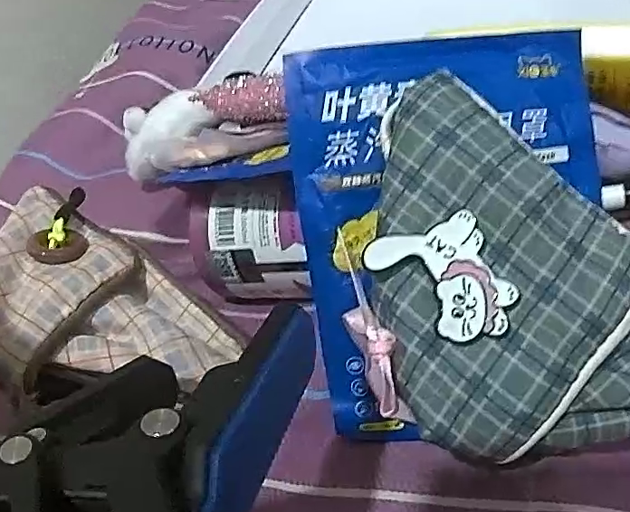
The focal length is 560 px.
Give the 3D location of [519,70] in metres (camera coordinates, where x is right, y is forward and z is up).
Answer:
(0.065, 0.164, 0.060)

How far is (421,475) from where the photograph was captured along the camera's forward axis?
15.6 cm

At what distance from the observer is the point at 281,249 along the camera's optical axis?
209mm

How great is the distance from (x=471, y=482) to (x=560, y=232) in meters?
0.078

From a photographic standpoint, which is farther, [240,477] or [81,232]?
[81,232]

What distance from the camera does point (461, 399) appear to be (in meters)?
0.124

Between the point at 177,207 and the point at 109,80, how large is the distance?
0.570ft

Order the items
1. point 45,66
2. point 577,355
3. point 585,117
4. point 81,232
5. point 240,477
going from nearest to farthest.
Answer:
point 240,477 < point 577,355 < point 585,117 < point 81,232 < point 45,66

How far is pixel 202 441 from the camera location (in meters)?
0.082

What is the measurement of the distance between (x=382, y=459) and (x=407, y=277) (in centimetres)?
6.6

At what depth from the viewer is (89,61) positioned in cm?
59.9

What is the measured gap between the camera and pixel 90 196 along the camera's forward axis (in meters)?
0.303

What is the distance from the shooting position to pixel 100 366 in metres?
0.166

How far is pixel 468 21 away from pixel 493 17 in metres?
0.017

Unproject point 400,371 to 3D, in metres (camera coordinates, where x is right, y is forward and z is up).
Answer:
(0.019, 0.130, -0.028)

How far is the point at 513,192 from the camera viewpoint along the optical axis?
131mm

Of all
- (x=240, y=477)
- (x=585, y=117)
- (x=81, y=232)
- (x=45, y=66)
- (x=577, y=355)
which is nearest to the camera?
(x=240, y=477)

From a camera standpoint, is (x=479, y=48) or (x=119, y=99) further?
(x=119, y=99)

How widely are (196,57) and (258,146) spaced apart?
0.623 ft

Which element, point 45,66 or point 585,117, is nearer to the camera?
point 585,117

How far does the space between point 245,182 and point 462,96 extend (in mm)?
103

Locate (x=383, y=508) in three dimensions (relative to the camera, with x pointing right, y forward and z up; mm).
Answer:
(15, 153, -75)

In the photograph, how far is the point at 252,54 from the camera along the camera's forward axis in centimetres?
36.4
